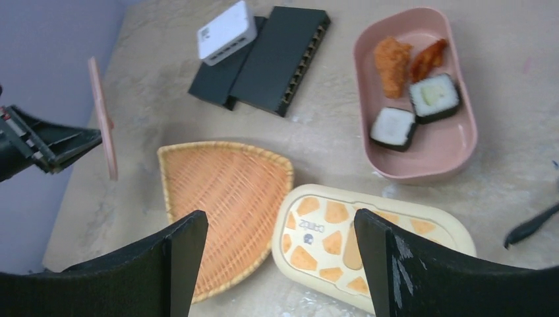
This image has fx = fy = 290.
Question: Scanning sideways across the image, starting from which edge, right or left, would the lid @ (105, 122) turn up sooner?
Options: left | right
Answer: left

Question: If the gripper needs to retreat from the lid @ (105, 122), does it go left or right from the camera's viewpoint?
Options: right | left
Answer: right

